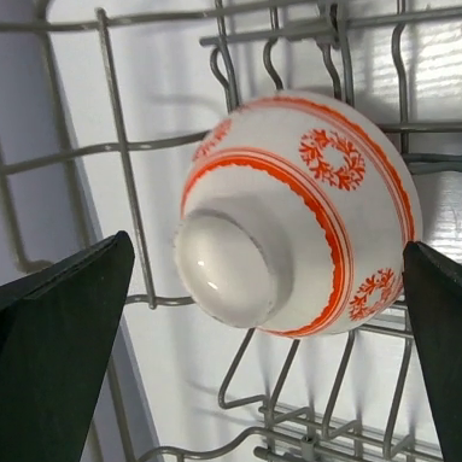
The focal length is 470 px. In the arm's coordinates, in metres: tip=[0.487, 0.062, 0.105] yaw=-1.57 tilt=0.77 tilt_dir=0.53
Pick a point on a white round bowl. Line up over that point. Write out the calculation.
White round bowl: at (293, 217)
Going straight down, the gripper lands at: (298, 229)
Offset right in the picture ~ -0.003 m
Offset up in the picture ~ 0.004 m
Picture right, in the arm's axes = (cos(yaw), sin(yaw)) = (cos(-1.57), sin(-1.57)) = (0.001, -1.000)
Picture up, in the arm's axes = (-sin(yaw), cos(yaw)) = (1.000, 0.001)
Move = offset right * picture right + offset up * picture up = -0.003 * (0.001, -1.000) + 0.004 * (1.000, 0.001) = (0.004, 0.003) m
Target = tip + move = (0.487, 0.062) + (0.004, 0.003) = (0.491, 0.065) m
Distance to move = sqrt(0.004**2 + 0.003**2) = 0.005 m
Already lined up (within 0.02 m)? 0.005 < 0.02, so yes
